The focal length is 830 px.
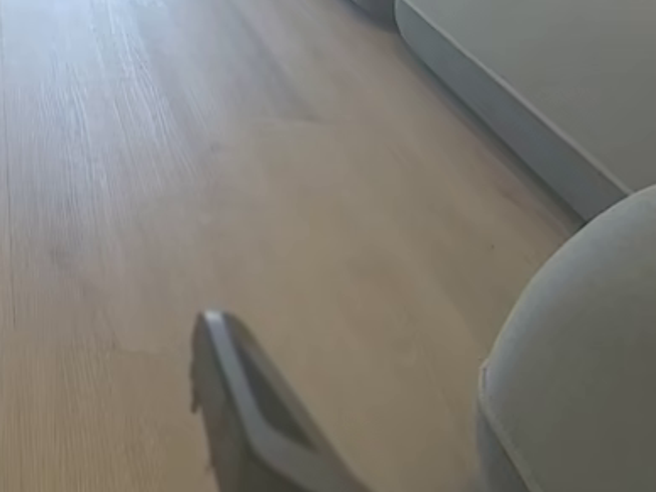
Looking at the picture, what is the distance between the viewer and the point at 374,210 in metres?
1.243

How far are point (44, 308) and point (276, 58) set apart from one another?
3.002 ft

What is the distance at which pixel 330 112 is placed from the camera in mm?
1478

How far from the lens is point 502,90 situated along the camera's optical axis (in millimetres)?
1484

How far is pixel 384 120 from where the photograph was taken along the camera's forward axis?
59.33 inches

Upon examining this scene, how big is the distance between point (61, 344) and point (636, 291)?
483mm

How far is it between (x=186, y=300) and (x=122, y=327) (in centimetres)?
9.4

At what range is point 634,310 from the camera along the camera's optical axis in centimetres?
64.5

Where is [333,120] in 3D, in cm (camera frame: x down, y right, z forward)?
(-20.7, 0.5, 144.6)

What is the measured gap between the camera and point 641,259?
25.84 inches

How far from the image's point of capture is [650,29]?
1.245 meters

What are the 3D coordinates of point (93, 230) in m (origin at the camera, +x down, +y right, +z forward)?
(-0.018, -0.274, 0.970)

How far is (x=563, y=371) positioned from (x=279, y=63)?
1.048m

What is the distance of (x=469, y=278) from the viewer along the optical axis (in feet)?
3.867

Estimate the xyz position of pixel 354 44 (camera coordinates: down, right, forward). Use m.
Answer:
(-0.412, 0.046, 1.794)

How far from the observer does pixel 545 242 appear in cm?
132.9
